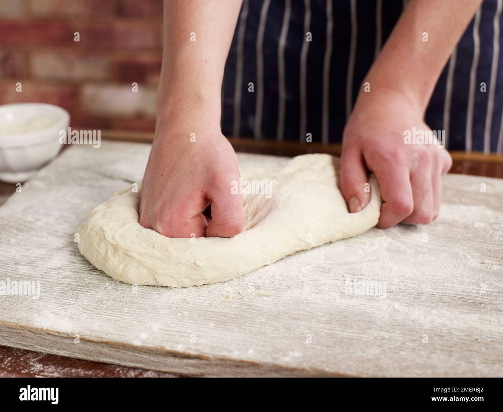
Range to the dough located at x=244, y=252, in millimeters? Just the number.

636

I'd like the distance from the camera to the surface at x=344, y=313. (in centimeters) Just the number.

60.8

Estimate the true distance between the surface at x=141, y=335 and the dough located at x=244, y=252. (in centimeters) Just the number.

11.5

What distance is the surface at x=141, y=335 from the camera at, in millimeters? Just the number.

586

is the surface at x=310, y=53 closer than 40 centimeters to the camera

No.

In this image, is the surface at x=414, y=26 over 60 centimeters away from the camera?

Yes.

